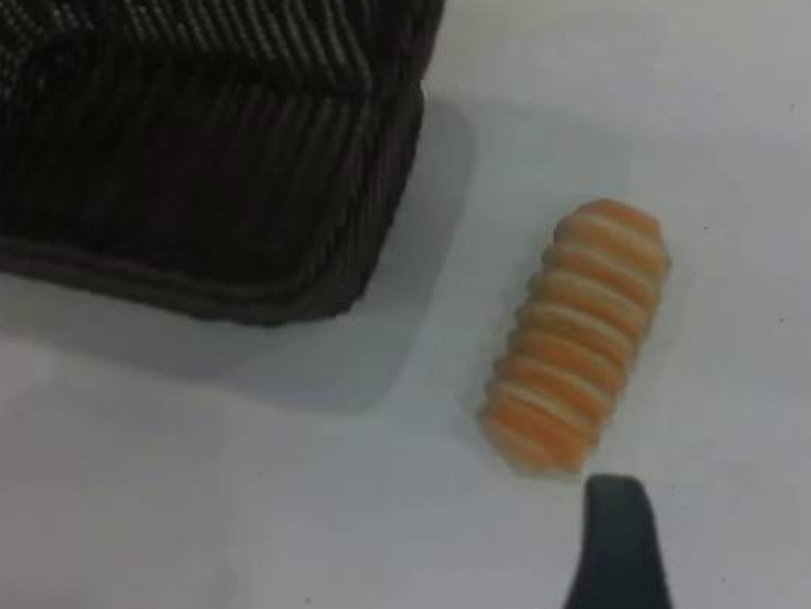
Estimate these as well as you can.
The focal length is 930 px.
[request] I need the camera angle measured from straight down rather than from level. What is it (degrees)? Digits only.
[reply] 25
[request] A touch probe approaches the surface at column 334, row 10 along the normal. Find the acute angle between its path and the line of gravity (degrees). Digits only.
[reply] 87
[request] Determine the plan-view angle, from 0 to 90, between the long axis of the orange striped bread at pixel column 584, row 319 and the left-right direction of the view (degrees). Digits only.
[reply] 65
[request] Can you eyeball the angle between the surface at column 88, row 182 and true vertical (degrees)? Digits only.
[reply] 88
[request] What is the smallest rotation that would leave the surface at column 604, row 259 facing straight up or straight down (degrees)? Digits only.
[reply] 10
